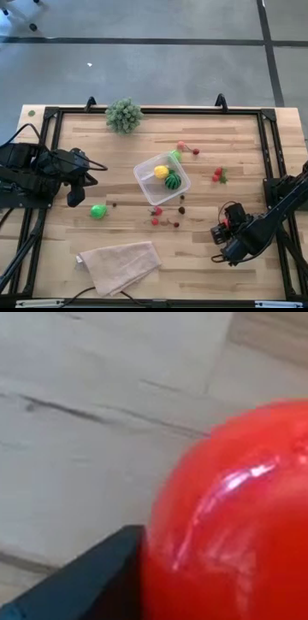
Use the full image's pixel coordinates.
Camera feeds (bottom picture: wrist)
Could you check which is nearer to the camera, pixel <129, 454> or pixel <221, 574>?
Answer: Pixel <221, 574>.
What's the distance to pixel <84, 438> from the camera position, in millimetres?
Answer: 135 mm.
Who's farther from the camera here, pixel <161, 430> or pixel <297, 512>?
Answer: Pixel <161, 430>.
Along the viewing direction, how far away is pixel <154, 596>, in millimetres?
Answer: 90 mm.
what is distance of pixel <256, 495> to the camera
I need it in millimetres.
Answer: 83 mm.
